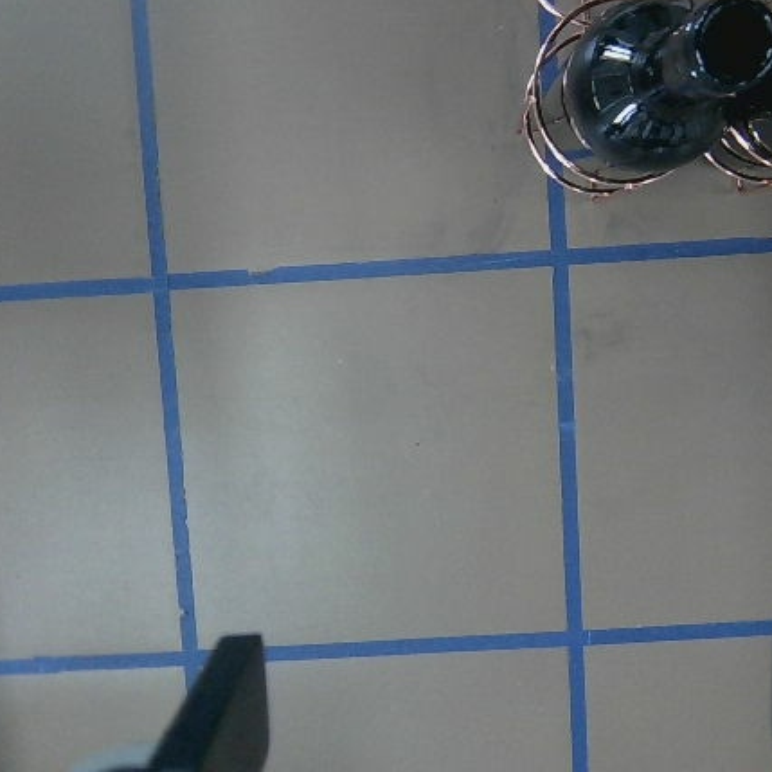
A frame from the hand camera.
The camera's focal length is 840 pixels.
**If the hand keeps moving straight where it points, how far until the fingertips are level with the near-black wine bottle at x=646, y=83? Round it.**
Something like 17 centimetres.

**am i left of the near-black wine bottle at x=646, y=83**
Yes

